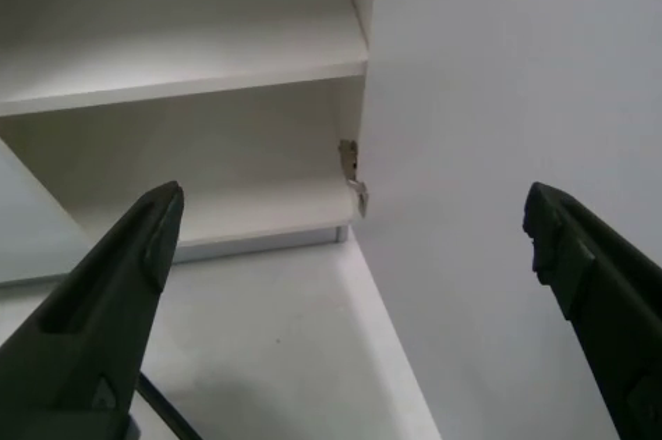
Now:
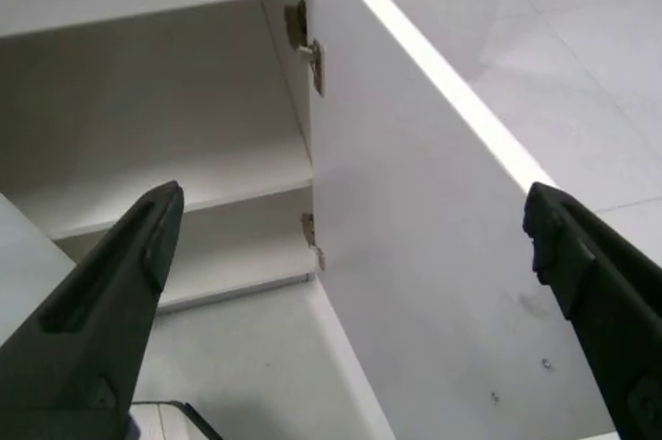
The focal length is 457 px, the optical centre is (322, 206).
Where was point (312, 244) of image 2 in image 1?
[352, 179]
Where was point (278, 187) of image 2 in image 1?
[317, 69]
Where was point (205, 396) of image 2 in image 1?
[196, 372]
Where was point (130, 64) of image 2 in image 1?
out of view
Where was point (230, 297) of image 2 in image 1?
[241, 253]
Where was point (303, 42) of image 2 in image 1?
out of view
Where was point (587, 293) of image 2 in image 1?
on the gripper
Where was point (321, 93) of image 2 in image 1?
out of view
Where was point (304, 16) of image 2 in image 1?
out of view
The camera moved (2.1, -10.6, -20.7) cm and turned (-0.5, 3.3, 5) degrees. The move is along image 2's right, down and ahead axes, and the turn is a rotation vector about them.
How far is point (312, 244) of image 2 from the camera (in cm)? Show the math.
Same point in image 1: (352, 179)
Lens distortion: small
Without the rotation = (352, 179) rotated by (0.5, -3.3, -5) degrees = (323, 174)
Shift in y = 174 − 244 = -70 px
Pixels from centre = 174 − 206 = -32 px
Depth = (focal length × move down − pixels from centre × move ahead) / shift = (457 × (-10.6) − (-32) × (-20.7)) / (-70) = (-4844.2 − 662.4) / (-70) = -5506.6 / (-70) = 78.7 cm
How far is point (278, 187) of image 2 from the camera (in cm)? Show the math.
Same point in image 1: (317, 69)
Lens distortion: small
Without the rotation = (317, 69) rotated by (0.5, -3.3, -5) degrees = (278, 66)
Shift in y = 66 − 187 = -121 px
Pixels from centre = 66 − 206 = -140 px
Depth = (focal length × move down − pixels from centre × move ahead) / shift = (457 × (-10.6) − (-140) × (-20.7)) / (-121) = (-4844.2 − 2898) / (-121) = -7742.2 / (-121) = 64.0 cm
